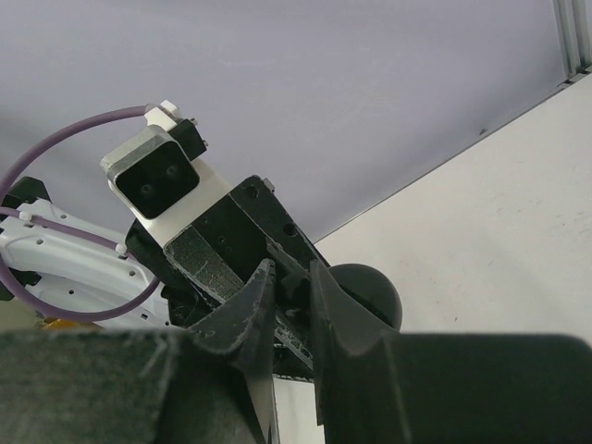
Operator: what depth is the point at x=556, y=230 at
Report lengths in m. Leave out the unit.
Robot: 0.448
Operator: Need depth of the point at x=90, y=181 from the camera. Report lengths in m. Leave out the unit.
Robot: 0.659
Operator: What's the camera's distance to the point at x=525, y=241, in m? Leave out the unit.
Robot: 0.461
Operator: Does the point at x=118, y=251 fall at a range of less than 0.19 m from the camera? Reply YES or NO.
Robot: NO
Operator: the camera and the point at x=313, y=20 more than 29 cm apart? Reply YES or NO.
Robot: YES
